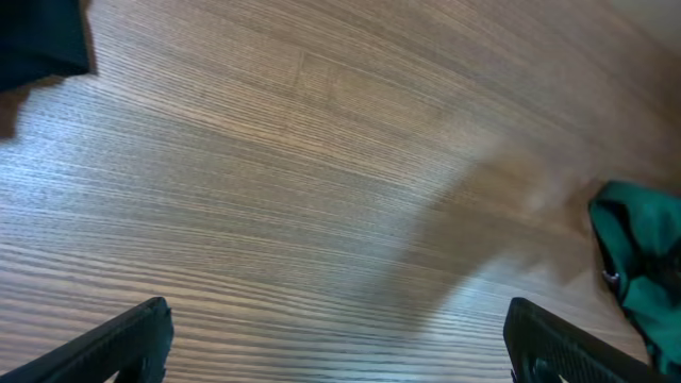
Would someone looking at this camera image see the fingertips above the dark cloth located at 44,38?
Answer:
No.
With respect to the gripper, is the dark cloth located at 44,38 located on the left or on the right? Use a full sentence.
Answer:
Aligning the TCP with the dark cloth located at 44,38 requires a shift to the left.
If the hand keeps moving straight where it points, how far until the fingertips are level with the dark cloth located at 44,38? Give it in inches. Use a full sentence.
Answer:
Moving straight along its axis, the tool tip reaches the level of the dark cloth located at 44,38 after 7.2in.
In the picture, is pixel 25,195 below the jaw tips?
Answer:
No.
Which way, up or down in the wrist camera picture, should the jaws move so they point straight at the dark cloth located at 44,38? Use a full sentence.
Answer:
Pointing the TCP at the dark cloth located at 44,38 means moving it in the image up.
